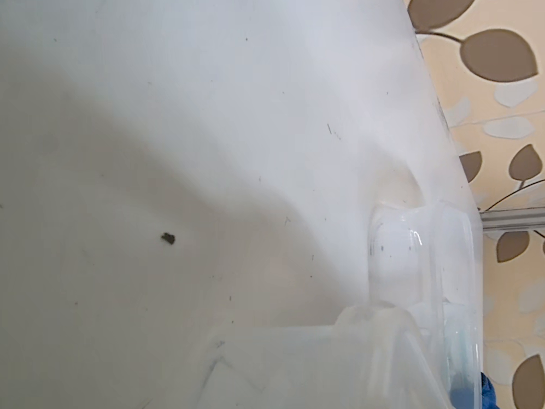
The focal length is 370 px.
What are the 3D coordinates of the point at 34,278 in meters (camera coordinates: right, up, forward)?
(-0.064, -0.019, 0.104)

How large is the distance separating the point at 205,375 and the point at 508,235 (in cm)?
84.5

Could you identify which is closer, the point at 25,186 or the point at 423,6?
the point at 25,186

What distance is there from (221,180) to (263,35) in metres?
0.082

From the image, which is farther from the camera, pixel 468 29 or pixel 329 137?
pixel 468 29

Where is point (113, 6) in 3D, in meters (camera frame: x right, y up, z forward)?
(-0.052, 0.061, 0.132)

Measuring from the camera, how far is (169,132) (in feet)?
0.471

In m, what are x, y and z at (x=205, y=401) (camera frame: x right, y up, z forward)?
(-0.026, -0.073, 0.142)

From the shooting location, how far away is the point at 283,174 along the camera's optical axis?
0.651 ft

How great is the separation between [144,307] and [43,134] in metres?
0.058

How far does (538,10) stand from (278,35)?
15.21 inches

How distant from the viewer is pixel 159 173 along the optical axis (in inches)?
5.45

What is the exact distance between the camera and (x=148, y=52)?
0.140 metres

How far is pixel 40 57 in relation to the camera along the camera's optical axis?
112 millimetres

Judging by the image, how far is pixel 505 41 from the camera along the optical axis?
1.487 feet

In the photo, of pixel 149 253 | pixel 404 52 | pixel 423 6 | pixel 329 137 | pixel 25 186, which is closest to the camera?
pixel 25 186

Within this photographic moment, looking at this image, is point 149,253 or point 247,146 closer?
point 149,253

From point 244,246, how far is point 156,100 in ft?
0.220

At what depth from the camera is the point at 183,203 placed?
0.476ft

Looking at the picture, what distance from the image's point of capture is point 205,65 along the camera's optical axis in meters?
0.162

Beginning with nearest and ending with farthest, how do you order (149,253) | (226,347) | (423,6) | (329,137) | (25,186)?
(25,186)
(149,253)
(226,347)
(329,137)
(423,6)

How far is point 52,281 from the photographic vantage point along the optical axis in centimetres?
10.7

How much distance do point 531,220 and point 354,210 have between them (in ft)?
2.277
